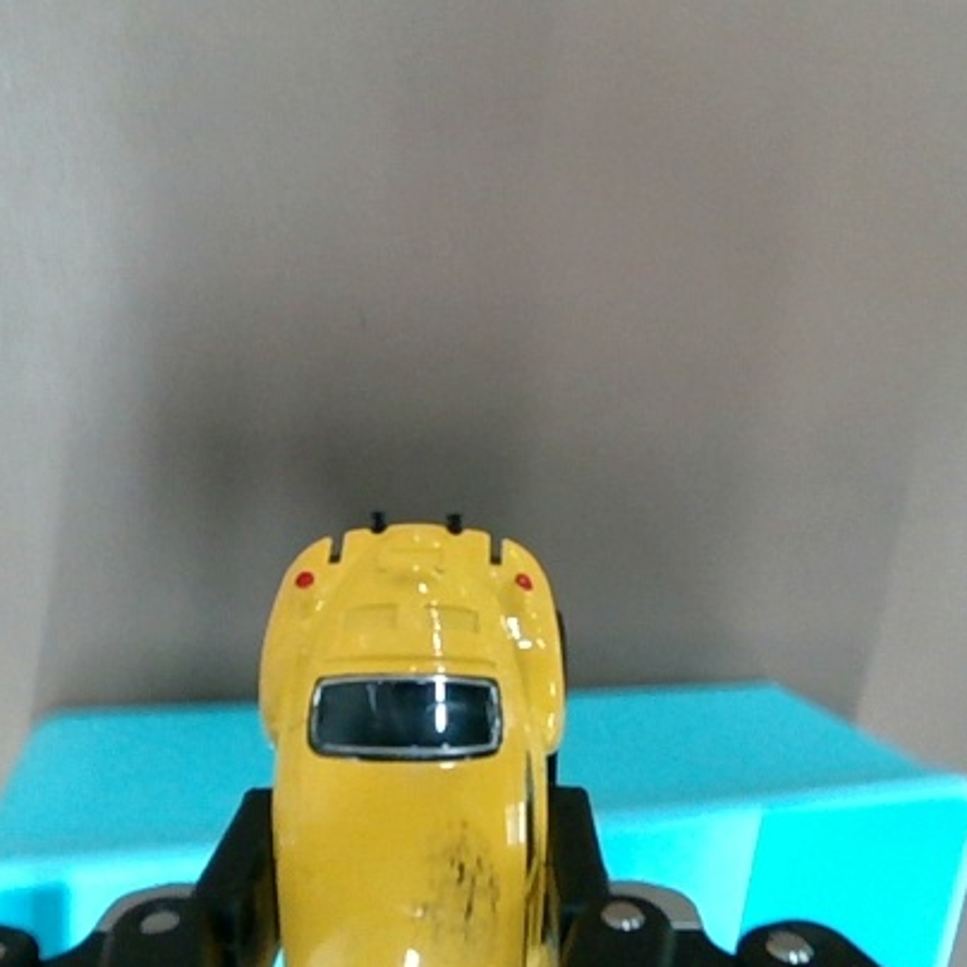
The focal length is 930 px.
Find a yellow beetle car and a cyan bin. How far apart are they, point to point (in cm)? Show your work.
Yellow beetle car: pixel (412, 666), depth ≈ 12.3 cm
Cyan bin: pixel (738, 798), depth ≈ 28.3 cm
Difference across the image ≈ 11.4 cm
Depth difference = 28.3 - 12.3 = 16.0 cm
Straight-line distance = √(difference across the image² + depth difference²) = √(11.4² + 16.0²) = 19.6 cm
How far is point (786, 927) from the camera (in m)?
0.110
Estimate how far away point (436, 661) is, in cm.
12.3
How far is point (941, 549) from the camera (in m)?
0.415
